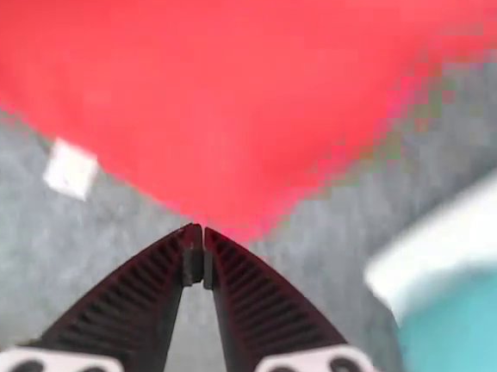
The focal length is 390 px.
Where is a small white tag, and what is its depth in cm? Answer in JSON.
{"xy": [71, 173], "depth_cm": 18.5}
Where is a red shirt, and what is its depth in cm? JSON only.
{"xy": [203, 79], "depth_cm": 16.5}
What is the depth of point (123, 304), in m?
0.094
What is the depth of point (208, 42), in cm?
15.8
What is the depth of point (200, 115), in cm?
17.1
